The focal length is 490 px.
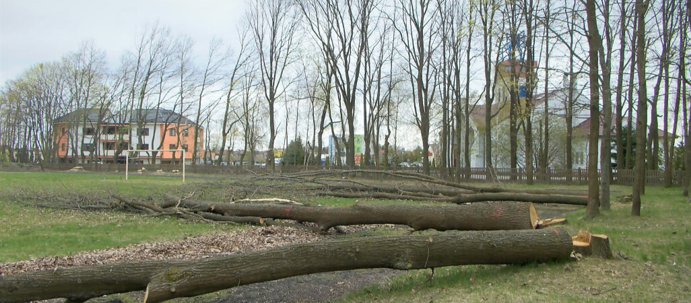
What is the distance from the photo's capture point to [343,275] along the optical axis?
25.2 feet

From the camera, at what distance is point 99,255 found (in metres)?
8.38

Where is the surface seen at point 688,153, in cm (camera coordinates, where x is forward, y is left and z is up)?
(1906, -1325, -9)

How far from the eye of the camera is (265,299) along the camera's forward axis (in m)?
6.35

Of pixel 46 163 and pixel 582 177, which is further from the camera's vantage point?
pixel 46 163

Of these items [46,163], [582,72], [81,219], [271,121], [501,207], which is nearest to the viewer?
[501,207]

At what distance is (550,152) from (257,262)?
146ft

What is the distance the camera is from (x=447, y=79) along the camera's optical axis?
33812 mm

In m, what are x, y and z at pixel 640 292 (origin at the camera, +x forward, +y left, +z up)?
(5.31, -3.18, -1.52)

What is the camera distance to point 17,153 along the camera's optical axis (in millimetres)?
74500

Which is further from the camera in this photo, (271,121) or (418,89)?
(271,121)

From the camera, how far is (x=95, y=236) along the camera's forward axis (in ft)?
33.9

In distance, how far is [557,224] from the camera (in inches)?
438

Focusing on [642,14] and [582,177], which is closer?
[642,14]

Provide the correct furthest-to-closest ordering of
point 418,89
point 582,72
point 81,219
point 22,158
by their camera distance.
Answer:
point 22,158
point 418,89
point 81,219
point 582,72

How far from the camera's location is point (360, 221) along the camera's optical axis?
10258mm

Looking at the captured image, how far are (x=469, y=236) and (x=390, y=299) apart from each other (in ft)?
4.70

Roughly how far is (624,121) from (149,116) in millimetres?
66940

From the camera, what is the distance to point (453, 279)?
6.52 meters

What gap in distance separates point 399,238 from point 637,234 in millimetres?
5738

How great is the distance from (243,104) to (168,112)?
8701 millimetres

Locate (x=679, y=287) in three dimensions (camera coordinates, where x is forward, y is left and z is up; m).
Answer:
(5.53, -3.74, -1.52)

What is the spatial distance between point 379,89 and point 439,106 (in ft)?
18.1
